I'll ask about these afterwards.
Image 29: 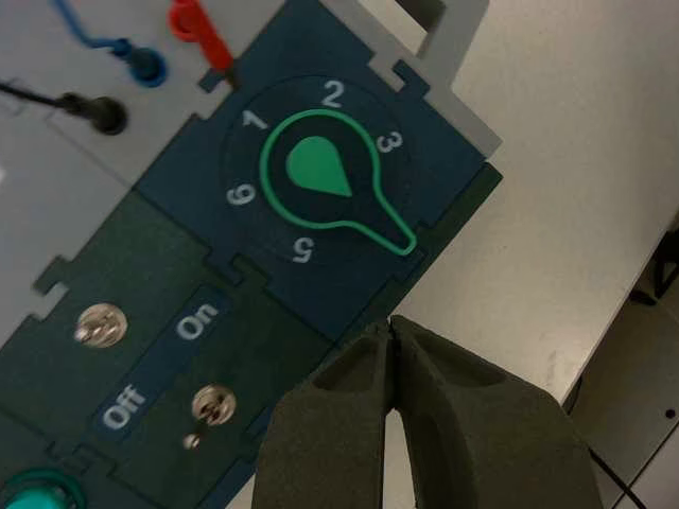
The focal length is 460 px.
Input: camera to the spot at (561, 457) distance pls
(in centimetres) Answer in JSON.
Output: {"answer_cm": 6.8}
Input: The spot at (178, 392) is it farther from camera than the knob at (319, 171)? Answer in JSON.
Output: {"answer": true}
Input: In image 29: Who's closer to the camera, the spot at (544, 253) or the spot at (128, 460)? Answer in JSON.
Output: {"answer": "spot at (128, 460)"}
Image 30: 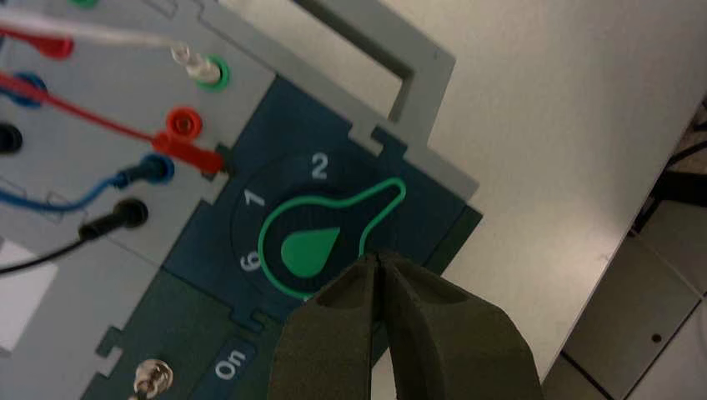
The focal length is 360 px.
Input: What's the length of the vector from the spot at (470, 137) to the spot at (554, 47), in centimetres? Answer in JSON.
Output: {"answer_cm": 7.9}
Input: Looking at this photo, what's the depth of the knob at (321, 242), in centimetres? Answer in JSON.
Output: {"answer_cm": 14.2}
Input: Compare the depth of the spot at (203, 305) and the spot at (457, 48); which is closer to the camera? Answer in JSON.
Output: {"answer": "spot at (203, 305)"}
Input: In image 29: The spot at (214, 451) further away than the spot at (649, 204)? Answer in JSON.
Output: {"answer": false}
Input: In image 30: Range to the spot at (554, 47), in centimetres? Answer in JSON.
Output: {"answer_cm": 23.5}
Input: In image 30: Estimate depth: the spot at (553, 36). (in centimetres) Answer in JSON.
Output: {"answer_cm": 23.4}
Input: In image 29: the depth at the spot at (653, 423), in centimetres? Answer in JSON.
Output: {"answer_cm": 41.1}
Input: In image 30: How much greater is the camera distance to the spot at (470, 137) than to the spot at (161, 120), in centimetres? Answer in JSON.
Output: {"answer_cm": 9.7}
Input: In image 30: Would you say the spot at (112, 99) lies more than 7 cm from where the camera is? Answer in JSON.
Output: {"answer": true}
